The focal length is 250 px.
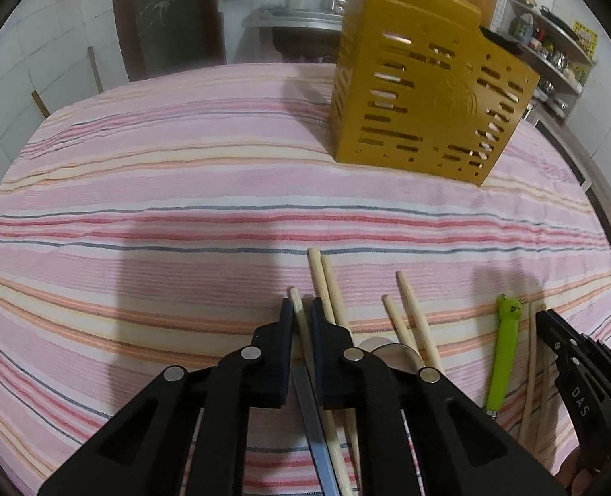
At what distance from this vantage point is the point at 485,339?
11.8 cm

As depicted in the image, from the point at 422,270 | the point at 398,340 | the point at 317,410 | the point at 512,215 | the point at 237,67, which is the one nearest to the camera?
the point at 317,410

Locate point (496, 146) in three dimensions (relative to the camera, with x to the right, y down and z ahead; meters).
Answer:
(0.164, -0.086, 0.152)

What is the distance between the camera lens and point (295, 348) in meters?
0.109

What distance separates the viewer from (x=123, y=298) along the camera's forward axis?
0.112m

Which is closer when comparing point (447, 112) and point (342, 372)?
point (342, 372)

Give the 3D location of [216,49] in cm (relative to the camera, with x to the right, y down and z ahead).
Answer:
(-49.6, -111.7, 99.6)

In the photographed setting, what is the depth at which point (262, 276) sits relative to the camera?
12.8 centimetres

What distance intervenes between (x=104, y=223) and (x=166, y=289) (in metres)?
0.078

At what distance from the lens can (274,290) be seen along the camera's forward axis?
4.95 inches

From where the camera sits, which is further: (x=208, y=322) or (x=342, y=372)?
(x=208, y=322)

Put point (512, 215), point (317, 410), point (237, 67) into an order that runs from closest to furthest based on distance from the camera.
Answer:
point (317, 410) → point (512, 215) → point (237, 67)

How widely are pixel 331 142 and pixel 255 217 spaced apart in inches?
3.75

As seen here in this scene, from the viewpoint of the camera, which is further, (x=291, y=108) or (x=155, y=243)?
(x=291, y=108)

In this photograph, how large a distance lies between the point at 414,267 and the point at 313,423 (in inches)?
4.02

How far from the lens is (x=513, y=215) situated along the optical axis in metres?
0.172

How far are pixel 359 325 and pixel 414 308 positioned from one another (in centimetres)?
3.3

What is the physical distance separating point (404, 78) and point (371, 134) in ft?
0.162

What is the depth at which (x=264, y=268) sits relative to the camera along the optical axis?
0.429 ft

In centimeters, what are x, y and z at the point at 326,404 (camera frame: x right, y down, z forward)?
(0.6, 4.6, 6.2)

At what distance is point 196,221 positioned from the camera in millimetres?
141

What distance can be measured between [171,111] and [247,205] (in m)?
0.162

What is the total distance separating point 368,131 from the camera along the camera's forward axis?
15.8cm
